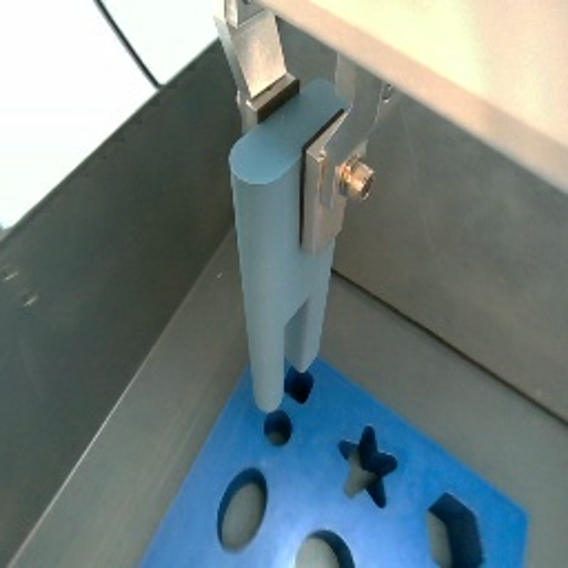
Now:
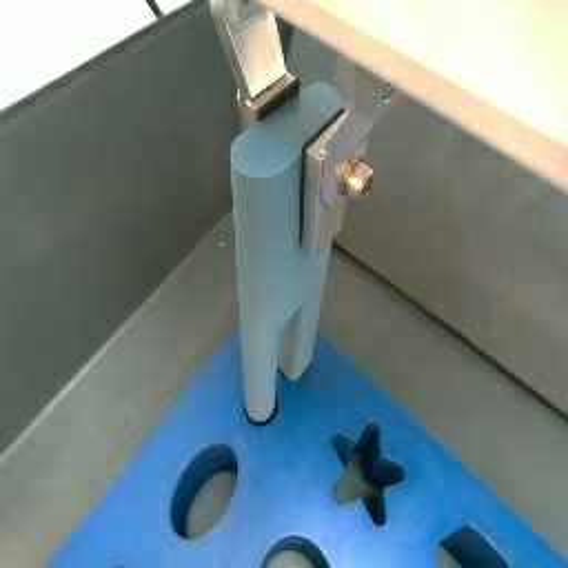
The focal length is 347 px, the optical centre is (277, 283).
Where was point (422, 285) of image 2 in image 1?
[397, 292]
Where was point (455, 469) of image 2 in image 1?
[435, 452]
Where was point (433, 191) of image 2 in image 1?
[403, 213]
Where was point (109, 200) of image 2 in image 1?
[123, 262]
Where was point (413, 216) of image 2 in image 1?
[387, 235]
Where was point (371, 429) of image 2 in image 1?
[368, 431]
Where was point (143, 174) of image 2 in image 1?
[149, 231]
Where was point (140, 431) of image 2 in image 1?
[171, 461]
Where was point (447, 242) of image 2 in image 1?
[416, 256]
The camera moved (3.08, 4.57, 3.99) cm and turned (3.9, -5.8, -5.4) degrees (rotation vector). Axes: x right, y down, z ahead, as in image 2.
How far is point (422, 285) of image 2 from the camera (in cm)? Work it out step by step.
Same point in image 1: (397, 292)
Lens distortion: small
Corrected for the turn = (397, 292) rotated by (-3.9, 5.8, 5.4) degrees = (436, 330)
Disparity in y = 330 - 285 = 45 px
Pixels from centre = 330 - 283 = 47 px
Depth = (focal length * move down - pixels from centre * move ahead) / disparity = (347 * 4.57 - 47 * 3.99) / 45 = (1585.79 - 187.53) / 45 = 1398.26 / 45 = 31.1 cm
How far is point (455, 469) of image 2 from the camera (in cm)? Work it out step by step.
Same point in image 1: (435, 452)
Lens distortion: small, but non-square pixels can throw off triangulation
Estimated depth ≈ 21.5 cm
